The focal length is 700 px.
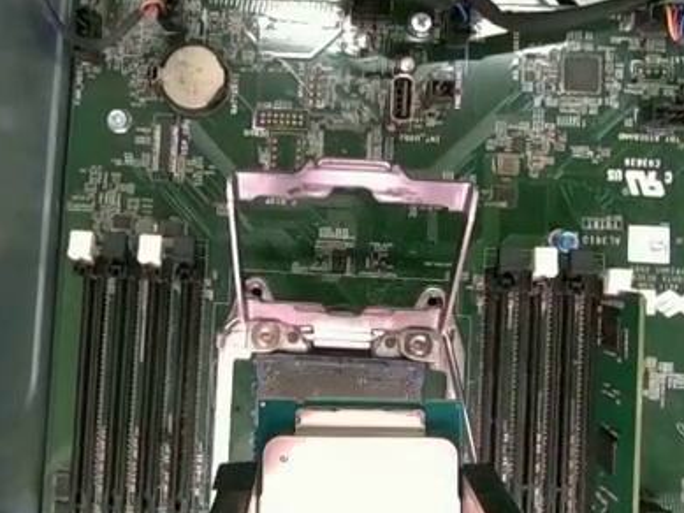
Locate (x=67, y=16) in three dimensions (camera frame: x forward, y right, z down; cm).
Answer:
(21.2, -8.7, -7.6)

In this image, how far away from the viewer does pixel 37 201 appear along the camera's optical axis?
0.205 m

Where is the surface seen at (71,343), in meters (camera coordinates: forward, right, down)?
(0.217, -0.084, 0.027)

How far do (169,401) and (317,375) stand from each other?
0.047m

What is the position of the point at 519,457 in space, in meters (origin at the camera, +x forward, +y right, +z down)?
(0.219, 0.054, 0.061)

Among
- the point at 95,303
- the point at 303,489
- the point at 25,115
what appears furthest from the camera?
the point at 95,303

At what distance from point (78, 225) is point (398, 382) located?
0.365ft

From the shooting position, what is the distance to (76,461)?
21.5 centimetres

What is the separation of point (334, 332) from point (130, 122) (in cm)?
9.2

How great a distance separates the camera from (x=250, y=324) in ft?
0.702

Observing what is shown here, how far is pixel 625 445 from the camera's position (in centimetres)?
19.4

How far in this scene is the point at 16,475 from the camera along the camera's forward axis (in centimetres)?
20.7

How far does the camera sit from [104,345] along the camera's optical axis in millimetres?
217

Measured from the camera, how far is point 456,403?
16.3 cm

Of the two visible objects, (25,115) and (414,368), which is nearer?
(25,115)

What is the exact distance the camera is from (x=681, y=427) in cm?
22.2

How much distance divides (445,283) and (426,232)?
17mm

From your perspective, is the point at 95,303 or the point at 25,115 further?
the point at 95,303

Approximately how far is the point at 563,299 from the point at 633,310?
2.5cm

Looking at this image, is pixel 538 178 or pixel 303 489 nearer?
pixel 303 489

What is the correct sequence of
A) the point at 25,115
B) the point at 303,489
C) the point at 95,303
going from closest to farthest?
the point at 303,489 → the point at 25,115 → the point at 95,303

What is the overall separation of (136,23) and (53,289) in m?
0.086

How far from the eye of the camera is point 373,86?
219 millimetres
